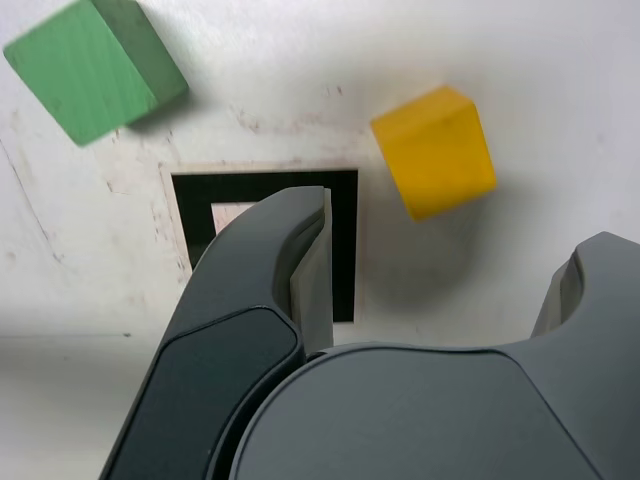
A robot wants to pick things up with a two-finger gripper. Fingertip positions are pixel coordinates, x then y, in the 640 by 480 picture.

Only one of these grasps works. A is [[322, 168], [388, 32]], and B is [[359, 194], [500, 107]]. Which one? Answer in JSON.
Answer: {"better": "B", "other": "slips"}

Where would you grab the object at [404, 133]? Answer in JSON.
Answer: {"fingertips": [[363, 173], [485, 117]]}

